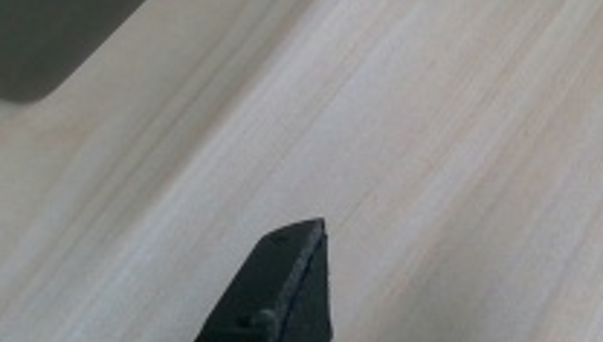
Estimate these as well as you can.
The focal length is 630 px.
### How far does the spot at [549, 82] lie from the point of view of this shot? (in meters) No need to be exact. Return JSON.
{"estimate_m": 0.19}

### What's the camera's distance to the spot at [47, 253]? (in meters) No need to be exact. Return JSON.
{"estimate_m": 0.17}

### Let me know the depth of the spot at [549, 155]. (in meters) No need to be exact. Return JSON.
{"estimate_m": 0.18}

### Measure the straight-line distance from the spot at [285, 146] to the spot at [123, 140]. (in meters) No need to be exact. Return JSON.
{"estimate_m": 0.04}

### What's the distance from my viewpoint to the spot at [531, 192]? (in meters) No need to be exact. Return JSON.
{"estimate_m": 0.17}

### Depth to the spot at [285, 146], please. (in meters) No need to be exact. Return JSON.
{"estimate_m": 0.18}

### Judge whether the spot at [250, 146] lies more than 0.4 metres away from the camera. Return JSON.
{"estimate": false}

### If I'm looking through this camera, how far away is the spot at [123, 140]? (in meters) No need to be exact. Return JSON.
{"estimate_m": 0.19}

